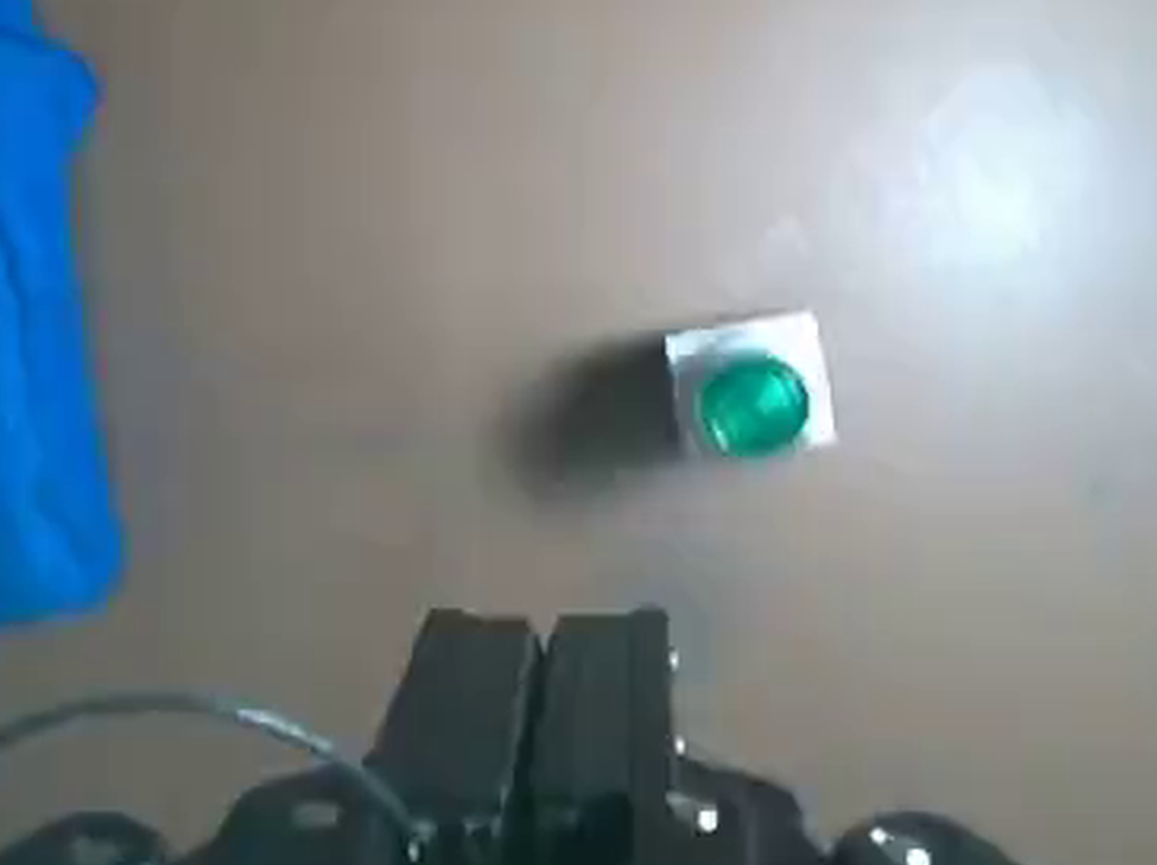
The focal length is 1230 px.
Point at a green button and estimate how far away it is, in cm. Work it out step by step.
Pixel: (752, 407)
Edges: (698, 405), (809, 405)
Span in the image = 809 - 698 = 111 px
Physical span ~ 2.4 cm
Depth = focal length * physical span / span in the image = 1230 * 2.4 / 111 = 26.6 cm
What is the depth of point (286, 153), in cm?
34.1
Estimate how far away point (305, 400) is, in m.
0.34
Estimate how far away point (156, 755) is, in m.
0.35
